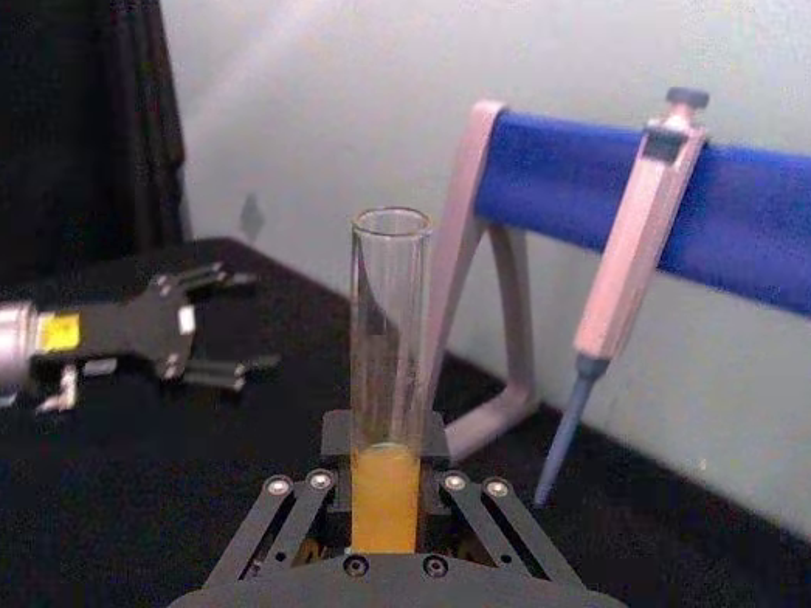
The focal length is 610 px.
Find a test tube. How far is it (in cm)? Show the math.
Location: (383, 487)
Opposite edges: (351, 380), (426, 381)
Span in the image = sqrt((426 - 351)**2 + (381 - 380)**2) = 75 px
True span ~ 1.6 cm
Depth = focal length * true span / span in the image = 610 * 1.6 / 75 = 13.0 cm
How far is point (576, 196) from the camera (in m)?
0.34
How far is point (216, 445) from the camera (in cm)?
48.5
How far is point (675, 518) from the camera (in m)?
0.41
